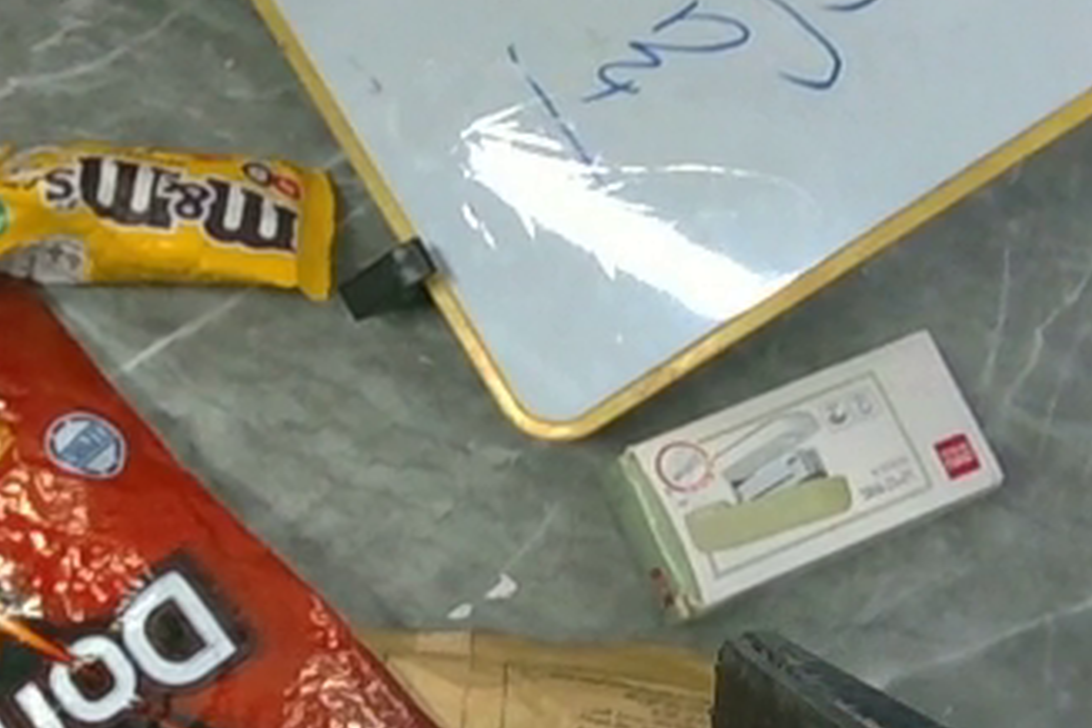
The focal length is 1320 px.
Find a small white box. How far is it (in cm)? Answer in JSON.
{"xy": [756, 492], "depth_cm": 39.6}
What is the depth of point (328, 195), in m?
0.439
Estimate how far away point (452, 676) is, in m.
0.381
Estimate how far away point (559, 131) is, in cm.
39.8
